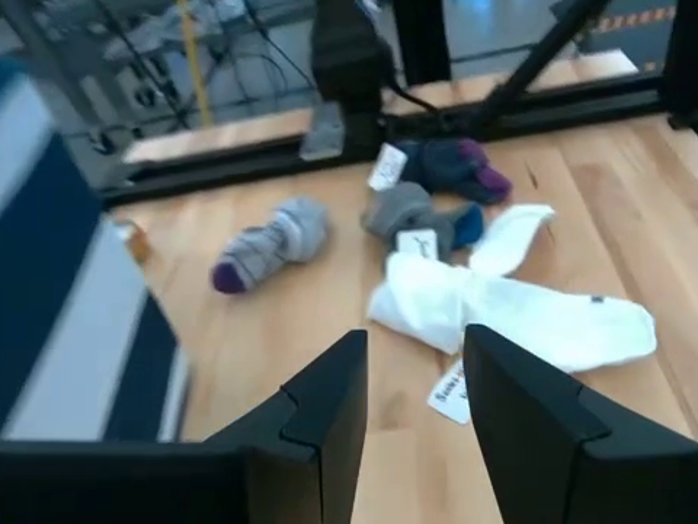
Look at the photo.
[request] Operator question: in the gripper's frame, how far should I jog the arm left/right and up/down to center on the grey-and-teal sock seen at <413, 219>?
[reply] 0.019 metres to the right and 0.053 metres down
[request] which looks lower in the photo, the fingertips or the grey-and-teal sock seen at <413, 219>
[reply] the fingertips
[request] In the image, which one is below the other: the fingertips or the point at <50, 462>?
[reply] the point at <50, 462>
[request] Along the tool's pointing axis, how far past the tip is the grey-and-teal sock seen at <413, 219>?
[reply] ~0.332 metres
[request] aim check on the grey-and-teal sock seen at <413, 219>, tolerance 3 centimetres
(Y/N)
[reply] N
